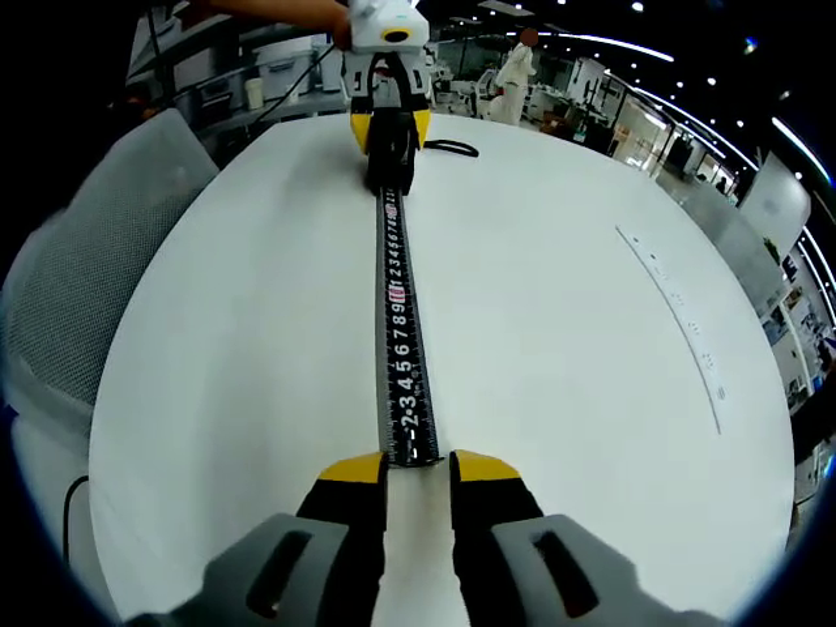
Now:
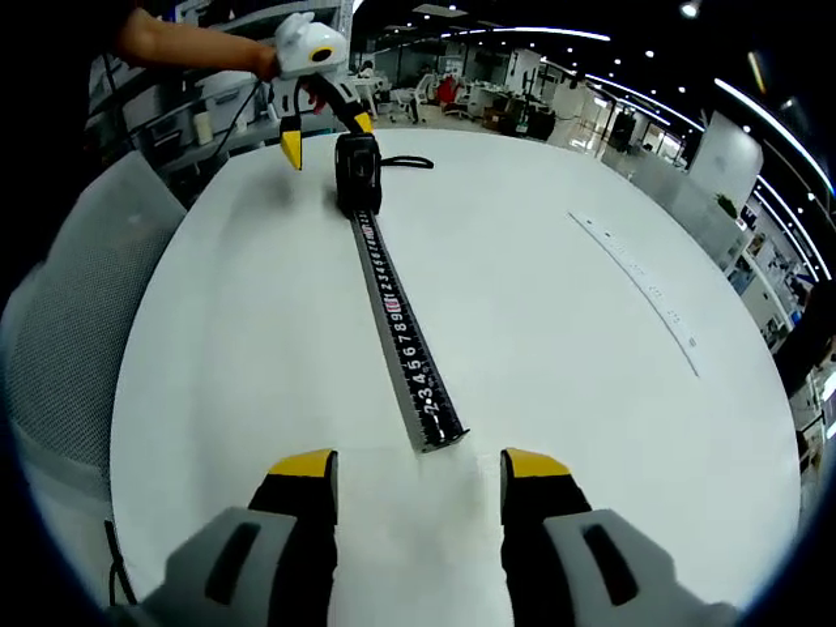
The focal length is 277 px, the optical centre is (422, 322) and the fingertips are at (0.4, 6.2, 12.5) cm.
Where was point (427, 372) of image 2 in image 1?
[416, 378]
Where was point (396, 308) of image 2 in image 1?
[400, 298]
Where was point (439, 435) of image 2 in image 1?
[410, 455]
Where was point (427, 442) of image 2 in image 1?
[394, 460]
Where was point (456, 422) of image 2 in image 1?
[433, 444]
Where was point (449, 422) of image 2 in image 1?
[425, 442]
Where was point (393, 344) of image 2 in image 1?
[386, 339]
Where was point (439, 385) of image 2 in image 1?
[425, 396]
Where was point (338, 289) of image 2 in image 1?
[347, 268]
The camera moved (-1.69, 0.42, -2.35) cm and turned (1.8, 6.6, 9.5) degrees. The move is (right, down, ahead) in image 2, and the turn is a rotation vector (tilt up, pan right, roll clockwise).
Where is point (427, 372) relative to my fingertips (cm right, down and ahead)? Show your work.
Match in image 1: (416, 378)
Lens distortion: small
Corrected for the turn = (416, 378) rotated by (-1.8, -6.6, -9.5) degrees = (394, 390)
Parallax in x = 394 - 427 = -33 px
Pixels from centre = 394 - 422 = -28 px
Depth = (focal length · move right - pixels from centre · move ahead) / parallax = (277 · (-1.69) - (-28) · (-2.35)) / (-33) = (-468.13 - 65.8) / (-33) = -533.93 / (-33) = 16.2 cm
Right of the camera = (x - centre x) · depth / focal length = (427 - 422) · 16.2 / 277 = 0.3 cm
Down from the camera = (y - centre y) · depth / focal length = (372 - 322) · 16.2 / 277 = 2.9 cm
From the fingertips = (right, down, depth) - fingertips = (0.3, 2.9, 16.2) - (0.4, 6.2, 12.5) = (-0.1, -3.3, 3.7) cm
Between the fingers? no
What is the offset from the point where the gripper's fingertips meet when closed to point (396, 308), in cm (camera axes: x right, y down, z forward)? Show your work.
Match in image 1: (400, 298)
Lens distortion: small
Corrected for the turn = (400, 298) rotated by (-1.8, -6.6, -9.5) degrees = (365, 313)
Parallax in x = 365 - 396 = -31 px
Pixels from centre = 365 - 422 = -57 px
Depth = (focal length · move right - pixels from centre · move ahead) / parallax = (277 · (-1.69) - (-57) · (-2.35)) / (-31) = (-468.13 - 133.95) / (-31) = -602.08 / (-31) = 19.4 cm
Right of the camera = (x - centre x) · depth / focal length = (396 - 422) · 19.4 / 277 = -1.8 cm
Down from the camera = (y - centre y) · depth / focal length = (308 - 322) · 19.4 / 277 = -1.0 cm
From the fingertips = (right, down, depth) - fingertips = (-1.8, -1.0, 19.4) - (0.4, 6.2, 12.5) = (-2.2, -7.2, 6.9) cm
Between the fingers? no
